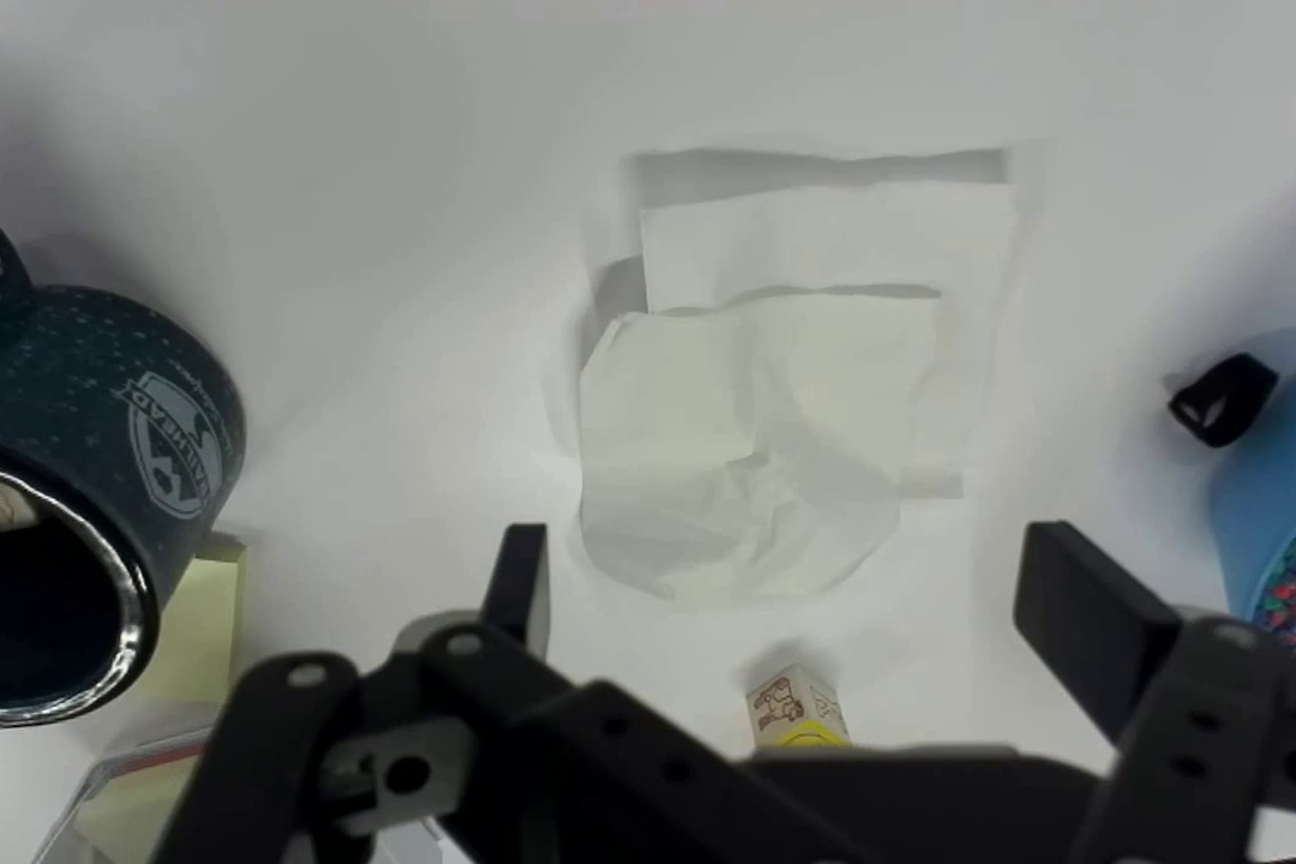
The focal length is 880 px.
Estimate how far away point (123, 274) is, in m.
0.277
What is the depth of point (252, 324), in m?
0.288
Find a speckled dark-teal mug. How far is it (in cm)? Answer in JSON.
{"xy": [49, 424], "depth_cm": 22.0}
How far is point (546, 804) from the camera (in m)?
0.094
